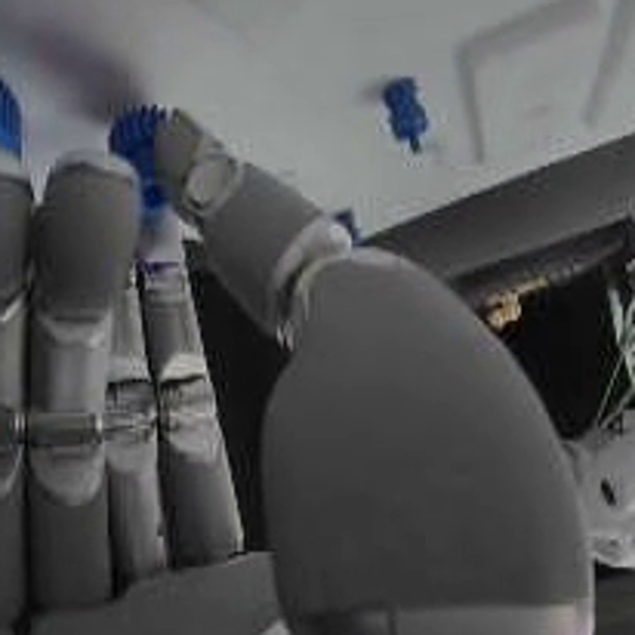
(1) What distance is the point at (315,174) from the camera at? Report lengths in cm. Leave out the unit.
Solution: 19.6
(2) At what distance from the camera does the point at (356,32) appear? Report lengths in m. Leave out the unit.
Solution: 0.112
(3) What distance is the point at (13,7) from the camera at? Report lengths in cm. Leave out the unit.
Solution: 6.6
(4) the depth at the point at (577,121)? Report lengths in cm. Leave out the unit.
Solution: 19.6
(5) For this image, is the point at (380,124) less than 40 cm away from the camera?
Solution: Yep.
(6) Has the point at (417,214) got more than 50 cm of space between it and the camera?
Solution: Nope.
